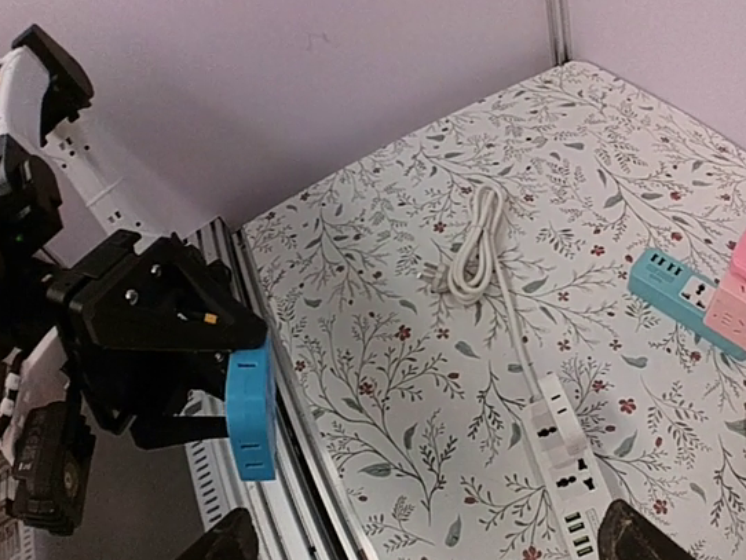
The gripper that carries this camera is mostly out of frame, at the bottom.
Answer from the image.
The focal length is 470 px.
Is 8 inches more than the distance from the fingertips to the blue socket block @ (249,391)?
Yes
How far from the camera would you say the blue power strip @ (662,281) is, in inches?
17.8 inches
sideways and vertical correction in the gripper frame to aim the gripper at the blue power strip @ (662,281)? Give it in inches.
10.0 inches to the right and 3.6 inches down
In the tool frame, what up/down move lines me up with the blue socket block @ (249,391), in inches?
0.8 inches down
